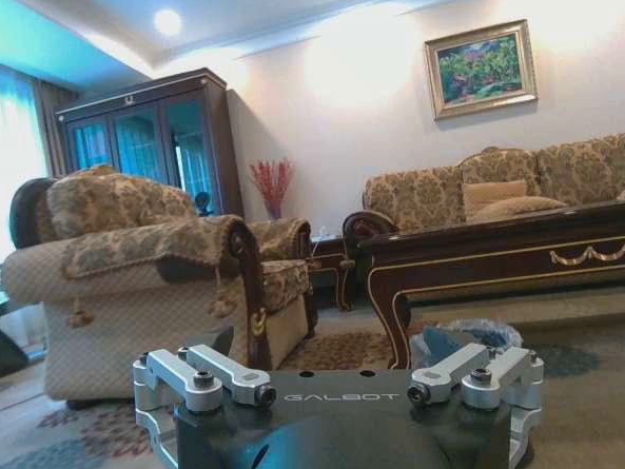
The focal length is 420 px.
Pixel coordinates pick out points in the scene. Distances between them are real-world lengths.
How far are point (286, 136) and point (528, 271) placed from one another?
2805 mm

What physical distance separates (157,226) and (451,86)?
2.930 m

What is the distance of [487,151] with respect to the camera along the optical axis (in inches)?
131.18

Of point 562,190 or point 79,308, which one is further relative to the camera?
point 562,190

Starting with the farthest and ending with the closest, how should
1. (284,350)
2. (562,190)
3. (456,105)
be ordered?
(456,105) > (562,190) > (284,350)

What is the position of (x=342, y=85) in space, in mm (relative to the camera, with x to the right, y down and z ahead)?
(264, -1313, 3707)

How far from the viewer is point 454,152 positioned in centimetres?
350.9

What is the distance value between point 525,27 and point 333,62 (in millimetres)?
1557

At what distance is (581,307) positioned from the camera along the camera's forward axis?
211.8cm

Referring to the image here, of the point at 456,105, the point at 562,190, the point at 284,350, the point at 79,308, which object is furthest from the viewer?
the point at 456,105

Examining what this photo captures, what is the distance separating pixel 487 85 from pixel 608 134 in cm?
98.4

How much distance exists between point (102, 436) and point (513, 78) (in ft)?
11.932

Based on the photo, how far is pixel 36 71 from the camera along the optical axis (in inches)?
145.17

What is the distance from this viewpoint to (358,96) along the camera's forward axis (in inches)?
144.69

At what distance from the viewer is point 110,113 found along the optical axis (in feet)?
12.318

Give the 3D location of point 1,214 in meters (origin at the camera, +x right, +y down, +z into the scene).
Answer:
(-2.479, -0.160, 3.274)

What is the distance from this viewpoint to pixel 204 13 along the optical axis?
3.514 metres

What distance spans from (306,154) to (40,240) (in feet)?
8.221

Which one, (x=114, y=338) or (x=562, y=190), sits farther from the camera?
(x=562, y=190)

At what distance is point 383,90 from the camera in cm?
362.7

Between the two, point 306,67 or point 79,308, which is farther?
point 306,67

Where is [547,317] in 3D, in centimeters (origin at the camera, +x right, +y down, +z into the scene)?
(113.6, 40.3, 201.2)

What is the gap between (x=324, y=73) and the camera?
3.738 metres
